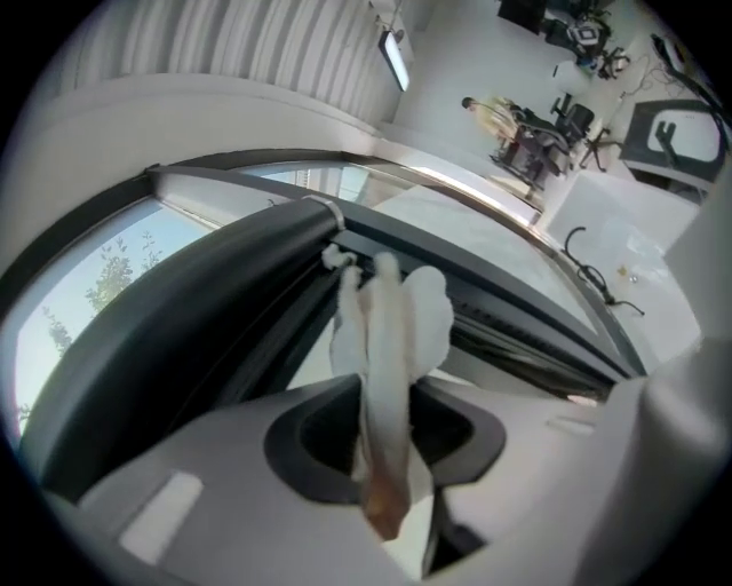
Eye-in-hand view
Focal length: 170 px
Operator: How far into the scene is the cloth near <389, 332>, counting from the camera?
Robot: 97 millimetres
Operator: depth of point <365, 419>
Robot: 90 millimetres
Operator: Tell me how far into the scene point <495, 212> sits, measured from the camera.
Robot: 1297 millimetres
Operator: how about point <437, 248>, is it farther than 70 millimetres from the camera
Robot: Yes
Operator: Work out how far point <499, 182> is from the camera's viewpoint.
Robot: 2043 millimetres
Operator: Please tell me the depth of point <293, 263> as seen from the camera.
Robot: 118 millimetres
